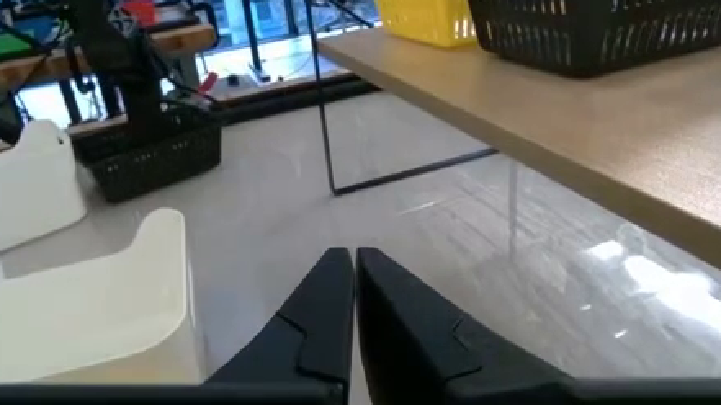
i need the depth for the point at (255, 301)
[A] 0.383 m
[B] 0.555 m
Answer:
[A] 0.383 m
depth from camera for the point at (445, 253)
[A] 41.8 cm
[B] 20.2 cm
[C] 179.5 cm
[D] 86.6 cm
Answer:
[A] 41.8 cm
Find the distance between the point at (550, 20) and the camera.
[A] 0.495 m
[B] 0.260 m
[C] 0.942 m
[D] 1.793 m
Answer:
[B] 0.260 m
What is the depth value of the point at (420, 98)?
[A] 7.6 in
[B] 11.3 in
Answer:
[B] 11.3 in
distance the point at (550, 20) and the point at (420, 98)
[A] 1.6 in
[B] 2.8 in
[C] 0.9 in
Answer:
[B] 2.8 in
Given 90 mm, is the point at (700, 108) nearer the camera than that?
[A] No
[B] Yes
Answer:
[A] No
